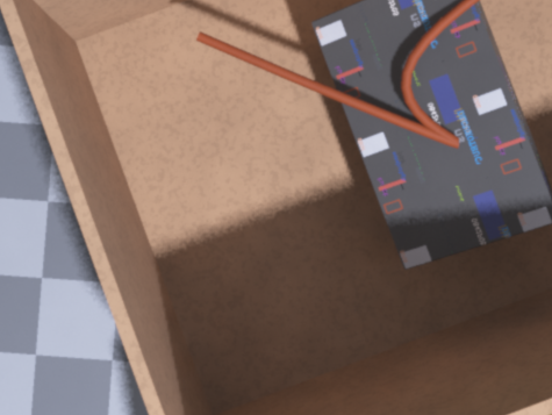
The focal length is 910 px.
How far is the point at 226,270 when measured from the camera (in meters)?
0.656

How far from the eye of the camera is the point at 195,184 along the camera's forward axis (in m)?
0.654

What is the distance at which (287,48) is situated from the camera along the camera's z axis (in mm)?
656

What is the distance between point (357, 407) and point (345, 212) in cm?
15.9

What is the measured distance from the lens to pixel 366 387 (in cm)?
58.5

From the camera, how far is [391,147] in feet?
1.959

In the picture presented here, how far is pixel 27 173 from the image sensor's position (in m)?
0.650

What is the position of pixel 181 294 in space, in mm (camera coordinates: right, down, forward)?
(-68, 62, 655)

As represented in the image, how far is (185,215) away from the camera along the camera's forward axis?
65.4 centimetres

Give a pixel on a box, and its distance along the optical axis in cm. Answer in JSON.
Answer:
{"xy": [453, 93], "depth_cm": 58.1}

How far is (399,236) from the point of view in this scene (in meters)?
0.604

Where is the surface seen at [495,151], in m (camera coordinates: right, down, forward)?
(0.138, -0.035, 0.579)
